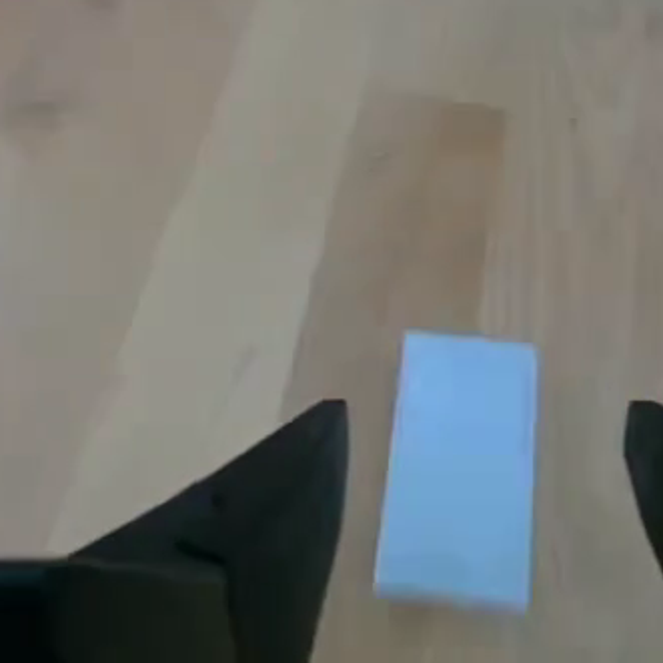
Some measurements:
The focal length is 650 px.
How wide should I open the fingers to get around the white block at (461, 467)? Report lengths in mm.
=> Just about 33 mm.
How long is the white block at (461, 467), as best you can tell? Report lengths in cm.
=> Probably 6 cm.
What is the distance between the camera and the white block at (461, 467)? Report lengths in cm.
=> 15 cm, roughly.
